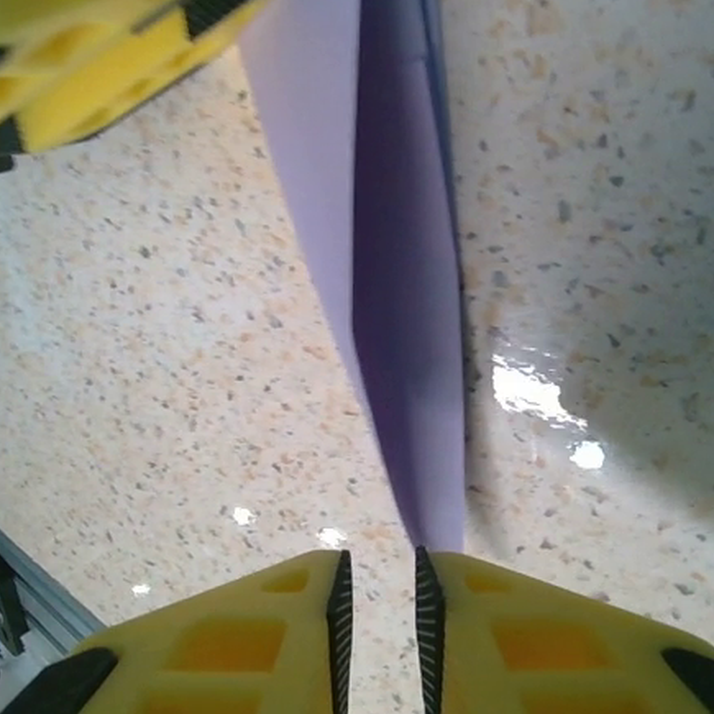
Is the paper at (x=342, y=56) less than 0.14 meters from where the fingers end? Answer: Yes.
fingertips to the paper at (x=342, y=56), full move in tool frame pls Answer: 0.007 meters left, 0.068 meters up, 0.052 meters forward.
